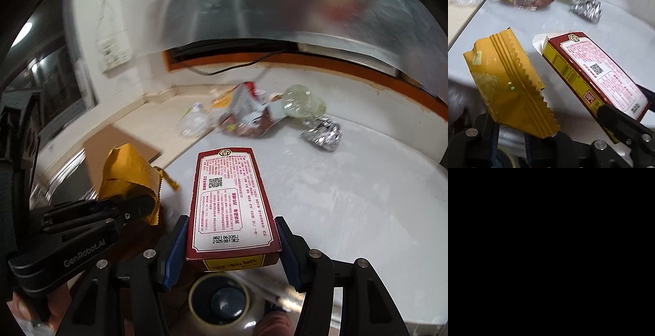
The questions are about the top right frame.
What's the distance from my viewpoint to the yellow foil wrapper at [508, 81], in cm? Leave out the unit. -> 8.3
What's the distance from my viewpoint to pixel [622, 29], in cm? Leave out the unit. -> 38.8
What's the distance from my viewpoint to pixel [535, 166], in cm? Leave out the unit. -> 7.4
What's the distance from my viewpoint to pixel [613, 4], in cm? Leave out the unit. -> 47.3
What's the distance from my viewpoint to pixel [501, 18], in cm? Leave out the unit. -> 26.0
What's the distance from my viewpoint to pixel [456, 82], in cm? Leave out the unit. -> 17.8
